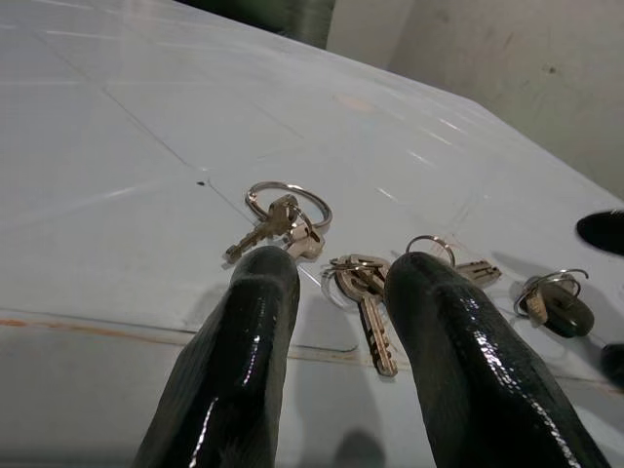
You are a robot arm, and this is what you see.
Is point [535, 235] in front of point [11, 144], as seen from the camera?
No
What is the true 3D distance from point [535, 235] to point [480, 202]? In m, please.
0.045 metres
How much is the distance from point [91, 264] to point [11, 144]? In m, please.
0.082 metres
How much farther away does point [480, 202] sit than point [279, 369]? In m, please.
0.232 metres
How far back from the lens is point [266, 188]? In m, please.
0.203 metres
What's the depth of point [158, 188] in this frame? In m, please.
0.172 metres
